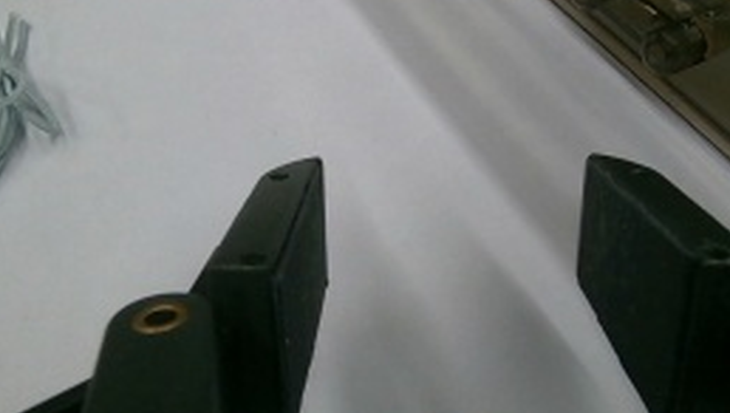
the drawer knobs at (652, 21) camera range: 13.1 centimeters
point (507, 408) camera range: 11.0 centimeters
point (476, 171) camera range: 13.8 centimeters
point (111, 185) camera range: 13.9 centimeters
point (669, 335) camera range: 7.0 centimeters
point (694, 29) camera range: 12.6 centimeters
